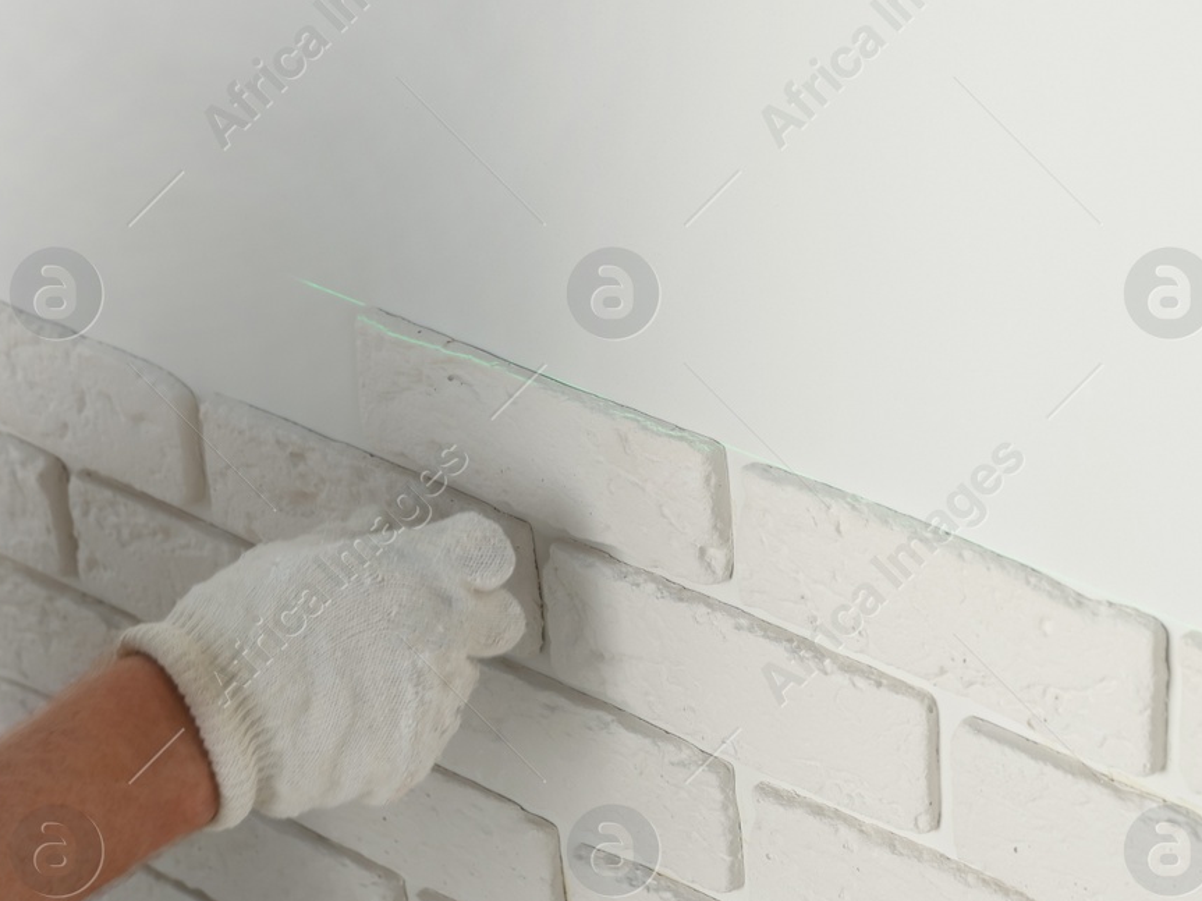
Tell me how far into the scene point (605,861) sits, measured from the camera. 45.6 in
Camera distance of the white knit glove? 42.2 in
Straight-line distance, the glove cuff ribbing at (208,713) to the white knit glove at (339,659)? 1.9 in
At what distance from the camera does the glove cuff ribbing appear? 42.1 in
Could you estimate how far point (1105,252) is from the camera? 37.0 in
